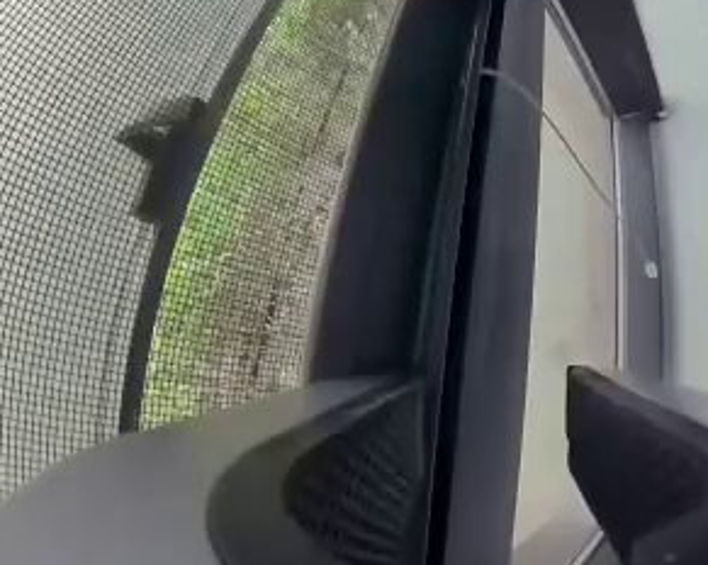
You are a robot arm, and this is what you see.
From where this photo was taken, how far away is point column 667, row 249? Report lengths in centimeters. Point column 667, row 249 sits about 57.4 centimeters away.
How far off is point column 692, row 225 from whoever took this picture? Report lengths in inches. Estimated at 21.0 inches.
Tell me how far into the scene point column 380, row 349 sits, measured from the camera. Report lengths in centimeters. It's 10.5 centimeters away.
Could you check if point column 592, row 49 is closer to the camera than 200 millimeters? no
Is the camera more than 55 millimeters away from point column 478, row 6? yes
